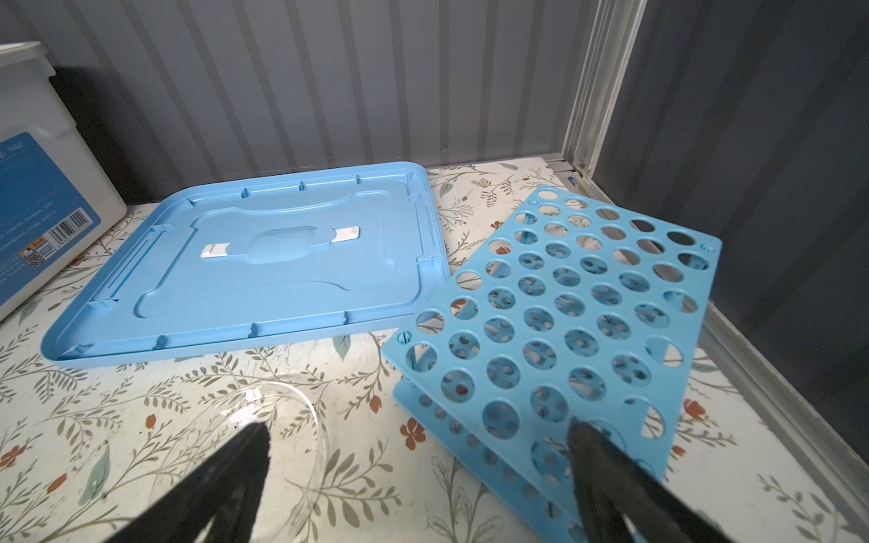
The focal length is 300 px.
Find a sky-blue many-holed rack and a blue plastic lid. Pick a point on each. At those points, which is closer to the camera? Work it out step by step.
Sky-blue many-holed rack: at (556, 332), depth ≈ 16.6 cm
Blue plastic lid: at (294, 257), depth ≈ 30.8 cm
Comparison: 16.6 < 30.8
Answer: sky-blue many-holed rack
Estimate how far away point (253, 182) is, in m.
0.403
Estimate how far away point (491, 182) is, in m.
0.390
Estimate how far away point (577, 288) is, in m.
0.186
